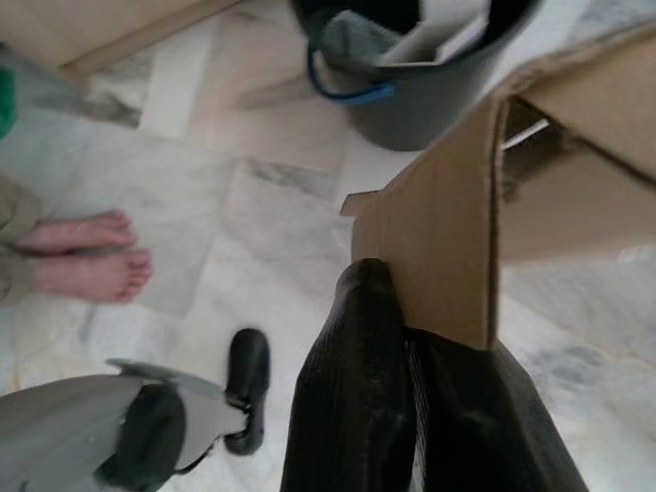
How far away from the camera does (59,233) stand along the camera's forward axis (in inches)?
29.83

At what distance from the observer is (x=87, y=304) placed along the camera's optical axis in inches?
31.13

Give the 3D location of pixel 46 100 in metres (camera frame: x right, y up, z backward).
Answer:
(-0.614, 0.319, -0.908)

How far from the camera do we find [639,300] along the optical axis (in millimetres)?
622

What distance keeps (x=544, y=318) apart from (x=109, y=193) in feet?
2.710

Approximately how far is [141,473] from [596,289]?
25.44 inches

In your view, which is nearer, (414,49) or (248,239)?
(414,49)

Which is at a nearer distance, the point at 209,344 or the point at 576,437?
the point at 576,437

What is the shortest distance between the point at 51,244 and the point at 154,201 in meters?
0.192

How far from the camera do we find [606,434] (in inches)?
23.80

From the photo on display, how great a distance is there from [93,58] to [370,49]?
569 mm

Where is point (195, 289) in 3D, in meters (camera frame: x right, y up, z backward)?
(-0.236, -0.078, -0.747)

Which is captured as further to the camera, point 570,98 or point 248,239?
point 248,239

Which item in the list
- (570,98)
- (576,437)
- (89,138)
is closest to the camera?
(570,98)

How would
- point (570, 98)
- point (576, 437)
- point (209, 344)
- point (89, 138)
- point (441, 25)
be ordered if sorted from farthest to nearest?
point (89, 138)
point (209, 344)
point (576, 437)
point (441, 25)
point (570, 98)

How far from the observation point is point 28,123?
91.0cm

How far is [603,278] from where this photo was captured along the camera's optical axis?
25.02 inches

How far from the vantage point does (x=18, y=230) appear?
2.306ft

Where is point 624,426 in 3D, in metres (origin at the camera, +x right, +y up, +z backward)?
(0.430, -0.260, -0.602)

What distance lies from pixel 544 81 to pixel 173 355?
761mm

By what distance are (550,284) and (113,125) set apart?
87.9 centimetres

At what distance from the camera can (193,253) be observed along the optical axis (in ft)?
2.498

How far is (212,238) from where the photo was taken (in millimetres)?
759
